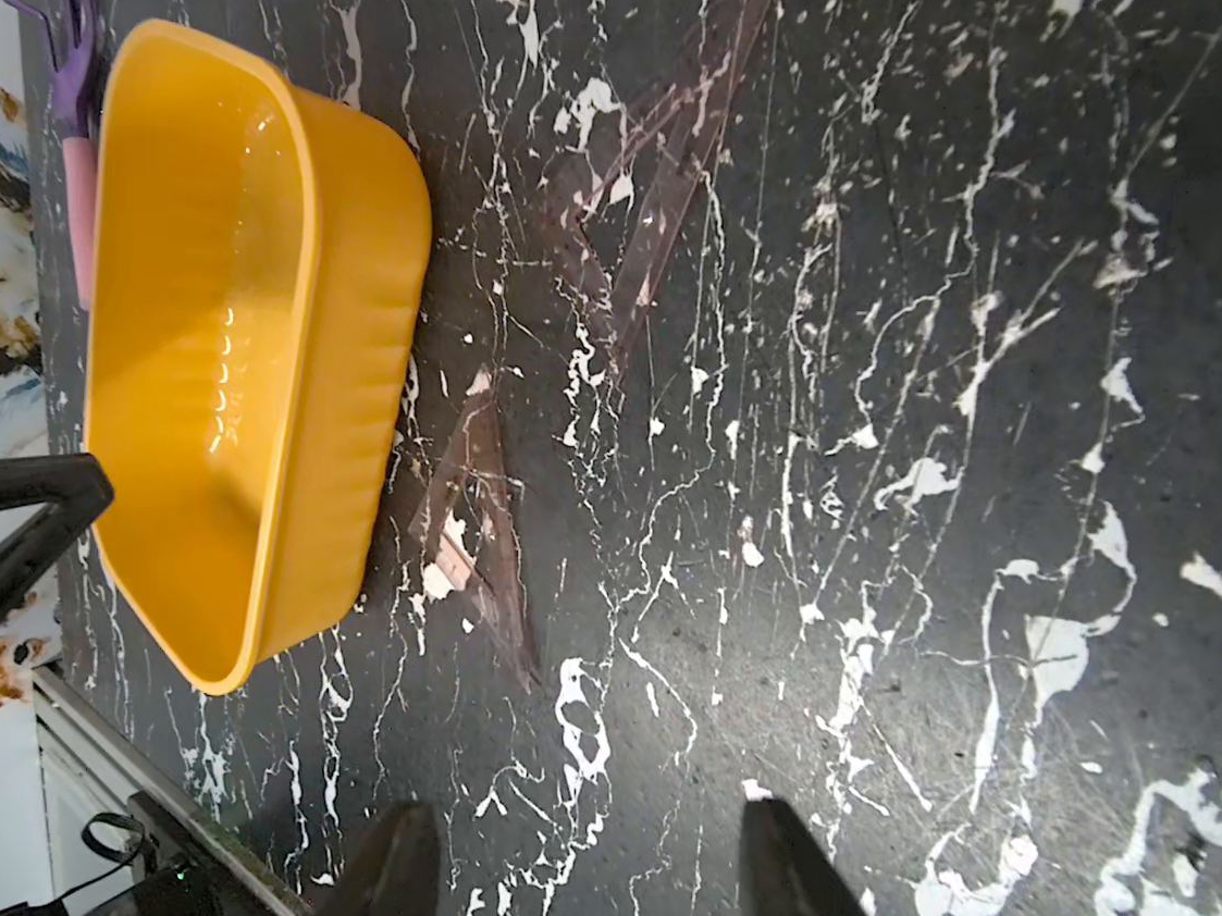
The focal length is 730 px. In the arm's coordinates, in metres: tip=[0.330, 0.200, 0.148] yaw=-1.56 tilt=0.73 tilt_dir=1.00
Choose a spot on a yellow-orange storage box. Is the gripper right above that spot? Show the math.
Yellow-orange storage box: pixel (357, 269)
Going straight down, the gripper lands at: (891, 574)
Error right in the picture ≈ -0.183 m
Error up in the picture ≈ 0.086 m
Picture right, in the arm's axes = (cos(yaw), sin(yaw)) = (cos(-1.56), sin(-1.56)) = (0.011, -1.000)
Picture up, in the arm's axes = (-sin(yaw), cos(yaw)) = (1.000, 0.011)
Move = error right × picture right + error up × picture up = -0.183 × (0.011, -1.000) + 0.086 × (1.000, 0.011) = (0.084, 0.184) m
New position = tip + move = (0.330, 0.200) + (0.084, 0.184) = (0.414, 0.384) m
Length of the move = √(0.084² + 0.184²) = 0.202 m
Lined up (within 0.02 m)? 0.202 ≥ 0.02, so no
